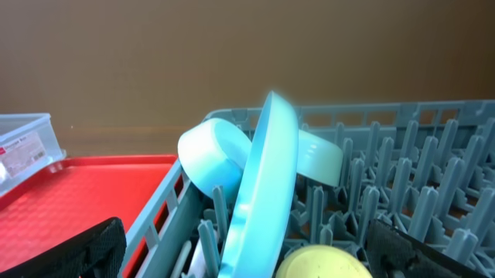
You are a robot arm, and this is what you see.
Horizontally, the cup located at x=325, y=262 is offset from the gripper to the right.
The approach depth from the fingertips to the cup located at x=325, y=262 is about 0.05 metres.
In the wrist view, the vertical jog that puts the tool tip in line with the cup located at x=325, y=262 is 0.08 metres down.
